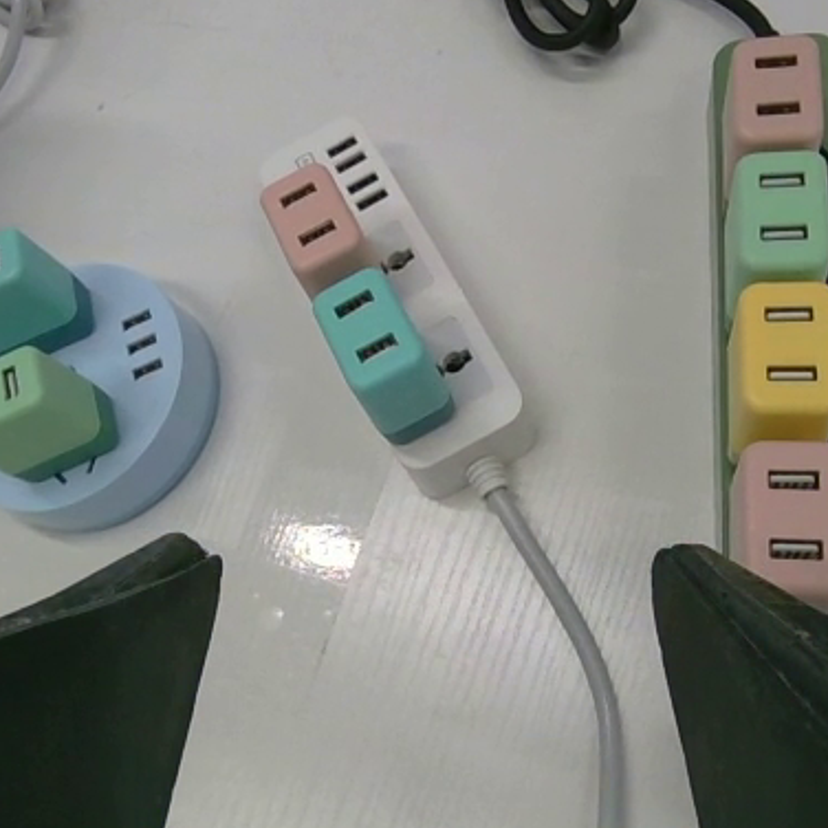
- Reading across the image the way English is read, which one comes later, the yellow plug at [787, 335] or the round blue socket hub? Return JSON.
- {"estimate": "the yellow plug"}
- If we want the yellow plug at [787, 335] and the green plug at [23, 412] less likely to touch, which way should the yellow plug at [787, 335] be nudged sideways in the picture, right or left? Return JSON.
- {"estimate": "right"}
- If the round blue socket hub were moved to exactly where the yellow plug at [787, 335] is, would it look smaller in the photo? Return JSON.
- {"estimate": "no"}
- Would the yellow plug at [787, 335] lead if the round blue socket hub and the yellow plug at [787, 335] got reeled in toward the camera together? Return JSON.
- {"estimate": "yes"}
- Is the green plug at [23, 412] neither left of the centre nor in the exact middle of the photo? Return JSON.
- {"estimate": "no"}
